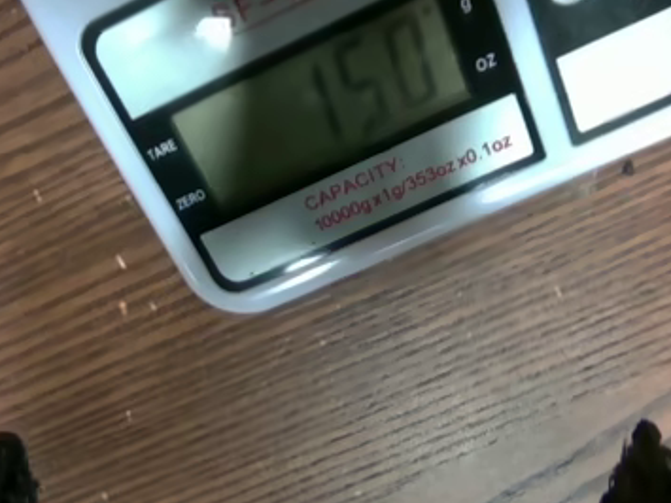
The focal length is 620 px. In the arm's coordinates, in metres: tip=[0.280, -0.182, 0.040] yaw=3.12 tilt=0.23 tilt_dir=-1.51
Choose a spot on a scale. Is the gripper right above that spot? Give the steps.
Scale: pixel (354, 72)
Where the gripper would land: (334, 349)
Offset right in the image ≈ 0.003 m
Offset up in the image ≈ 0.061 m
Image right, in the arm's axes = (cos(yaw), sin(yaw)) = (cos(3.12), sin(3.12)) = (-1.000, 0.022)
Image up, in the arm's axes = (-sin(yaw), cos(yaw)) = (-0.022, -1.000)
Move = offset right * image right + offset up * image up = 0.003 * (-1.000, 0.022) + 0.061 * (-0.022, -1.000) = (-0.004, -0.061) m
Goal = tip + move = (0.280, -0.182) + (-0.004, -0.061) = (0.276, -0.243) m
Distance to move = sqrt((-0.004)^2 + (-0.061)^2) = 0.061 m
Lined up (within 0.02 m)? 0.061 >= 0.02, so no
